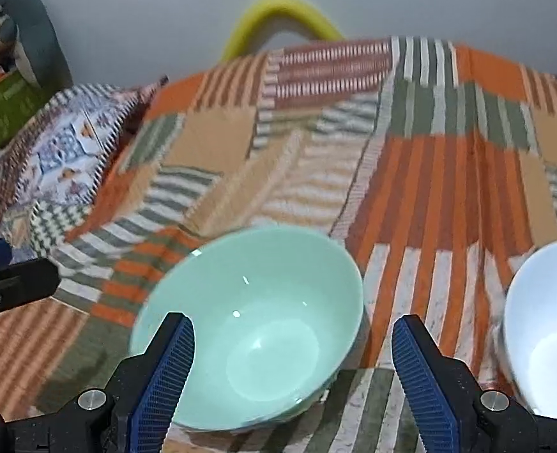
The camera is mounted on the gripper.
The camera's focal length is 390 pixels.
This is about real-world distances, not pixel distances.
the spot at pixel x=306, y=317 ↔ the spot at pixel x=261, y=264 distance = 48 mm
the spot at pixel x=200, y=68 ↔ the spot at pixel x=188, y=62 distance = 52 mm
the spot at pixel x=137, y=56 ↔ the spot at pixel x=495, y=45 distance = 1334 mm
